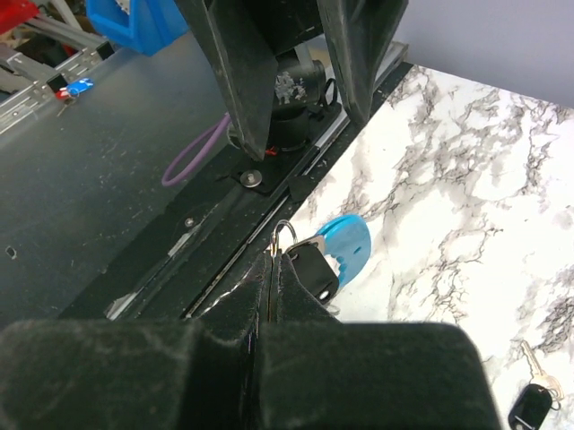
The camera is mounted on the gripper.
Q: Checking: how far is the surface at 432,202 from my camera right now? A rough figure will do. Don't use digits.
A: forty-four centimetres
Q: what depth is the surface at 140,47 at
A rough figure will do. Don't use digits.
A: sixty-six centimetres
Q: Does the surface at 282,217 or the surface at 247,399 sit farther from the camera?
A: the surface at 282,217
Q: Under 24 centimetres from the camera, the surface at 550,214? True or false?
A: false
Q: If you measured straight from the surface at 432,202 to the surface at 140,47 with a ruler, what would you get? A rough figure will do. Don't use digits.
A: sixty centimetres
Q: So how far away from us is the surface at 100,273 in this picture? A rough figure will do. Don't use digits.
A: forty-three centimetres
